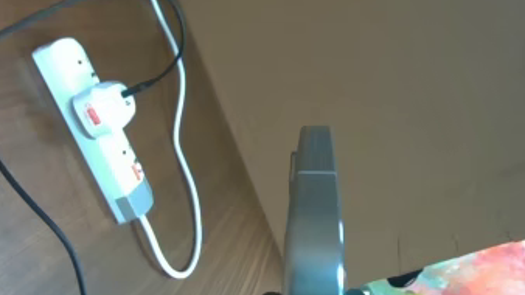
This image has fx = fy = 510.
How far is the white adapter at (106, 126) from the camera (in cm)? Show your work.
Physical size: about 20.0 cm
Opposite edges: (62, 39), (148, 208)
Apparent size = sqrt((148 - 62)^2 + (208 - 39)^2) = 190 px
Depth = focal length * physical size / apparent size = 510 * 20.0 / 190 = 53.7 cm
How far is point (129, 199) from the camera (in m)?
0.54
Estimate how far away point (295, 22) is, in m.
0.87
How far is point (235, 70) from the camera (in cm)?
91.4
